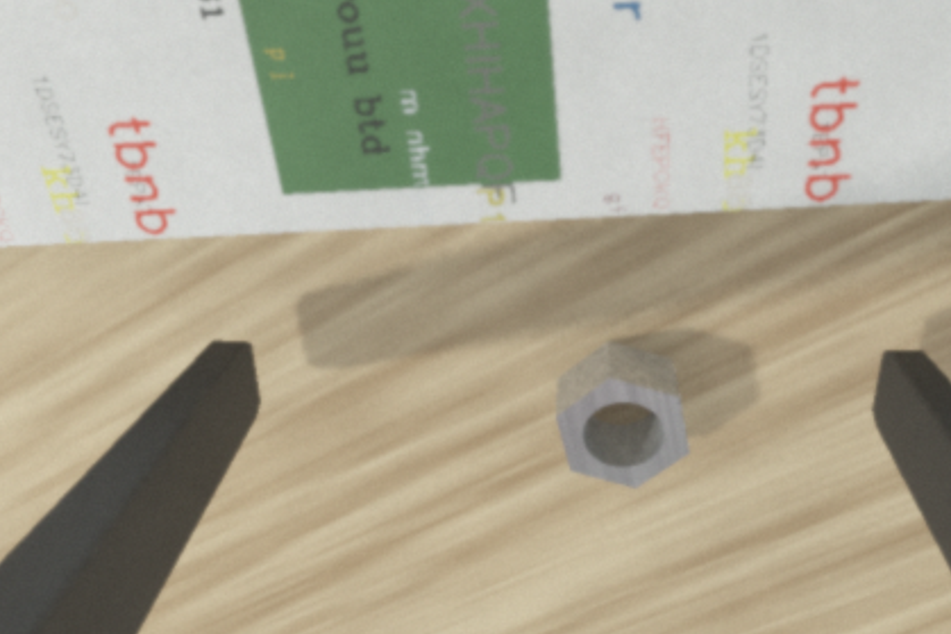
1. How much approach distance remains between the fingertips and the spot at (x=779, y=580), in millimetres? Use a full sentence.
Along the gripper's pointing direction, the spot at (x=779, y=580) lies ahead of the fingertips by 7mm.
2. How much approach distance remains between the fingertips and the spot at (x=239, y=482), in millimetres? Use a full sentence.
Along the gripper's pointing direction, the spot at (x=239, y=482) lies ahead of the fingertips by 8mm.
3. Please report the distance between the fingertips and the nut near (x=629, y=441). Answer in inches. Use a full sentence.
The nut near (x=629, y=441) sits 0.6in from the gripper's fingertips.
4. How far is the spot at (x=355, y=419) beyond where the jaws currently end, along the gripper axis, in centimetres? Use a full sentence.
Counting only the direction the gripper points, the spot at (x=355, y=419) is ahead of the jaw tips by 0.7cm.
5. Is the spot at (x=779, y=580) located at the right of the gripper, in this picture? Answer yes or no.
Yes
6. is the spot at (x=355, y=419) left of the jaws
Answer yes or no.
Yes
